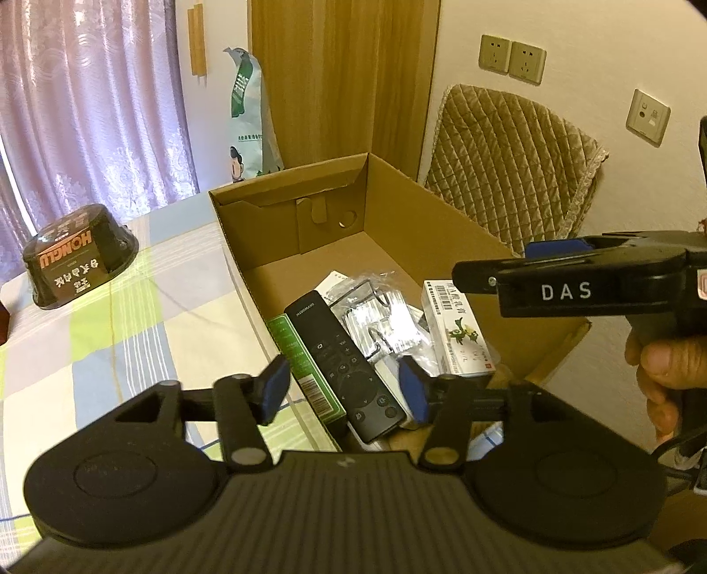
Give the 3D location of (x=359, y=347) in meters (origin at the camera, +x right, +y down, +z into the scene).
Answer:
(0.011, 0.057, 0.283)

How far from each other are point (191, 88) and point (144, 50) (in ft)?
1.02

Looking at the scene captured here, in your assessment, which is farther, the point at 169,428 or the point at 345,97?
the point at 345,97

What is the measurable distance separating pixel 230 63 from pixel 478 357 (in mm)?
702

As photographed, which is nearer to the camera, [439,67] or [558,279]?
[558,279]

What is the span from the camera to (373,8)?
52.2cm

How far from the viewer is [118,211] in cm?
116.3

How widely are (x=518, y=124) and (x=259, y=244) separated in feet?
1.89

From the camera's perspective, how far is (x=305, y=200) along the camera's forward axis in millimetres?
393

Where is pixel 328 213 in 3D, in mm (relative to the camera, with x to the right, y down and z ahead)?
(-24, -91, 430)

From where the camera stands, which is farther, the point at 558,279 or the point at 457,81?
the point at 457,81

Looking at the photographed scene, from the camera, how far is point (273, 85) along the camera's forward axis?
535 mm

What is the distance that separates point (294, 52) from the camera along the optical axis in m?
0.51

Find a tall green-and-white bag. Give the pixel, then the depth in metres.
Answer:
(250, 115), 0.384 metres

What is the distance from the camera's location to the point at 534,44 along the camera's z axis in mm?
478

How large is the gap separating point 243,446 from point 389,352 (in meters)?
0.23

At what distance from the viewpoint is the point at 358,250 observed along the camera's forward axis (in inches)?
18.03

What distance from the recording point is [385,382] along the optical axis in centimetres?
25.5
